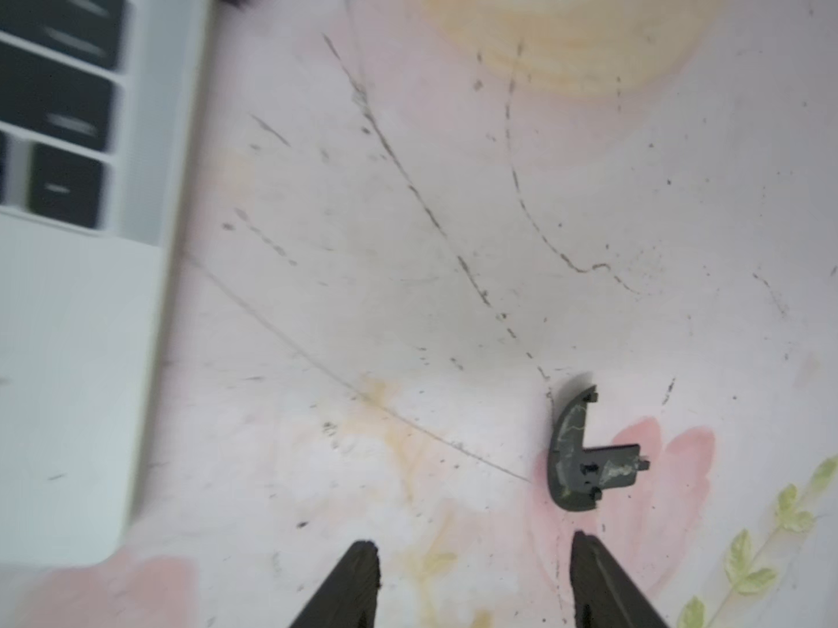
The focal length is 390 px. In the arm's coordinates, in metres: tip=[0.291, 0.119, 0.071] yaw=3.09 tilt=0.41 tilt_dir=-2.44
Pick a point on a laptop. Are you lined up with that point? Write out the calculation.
Laptop: at (59, 85)
Spot straight below the gripper: (427, 446)
Offset right in the picture ≈ -0.093 m
Offset up in the picture ≈ 0.105 m
Picture right, in the arm's axes = (cos(yaw), sin(yaw)) = (cos(3.09), sin(3.09)) = (-0.999, 0.052)
Picture up, in the arm's axes = (-sin(yaw), cos(yaw)) = (-0.052, -0.999)
Move = offset right · picture right + offset up · picture up = -0.093 · (-0.999, 0.052) + 0.105 · (-0.052, -0.999) = (0.087, -0.110) m
Target = tip + move = (0.291, 0.119) + (0.087, -0.110) = (0.378, 0.009) m
Distance to move = √(0.087² + (-0.110)²) = 0.140 m
Lined up (within 0.02 m)? 0.140 ≥ 0.02, so no
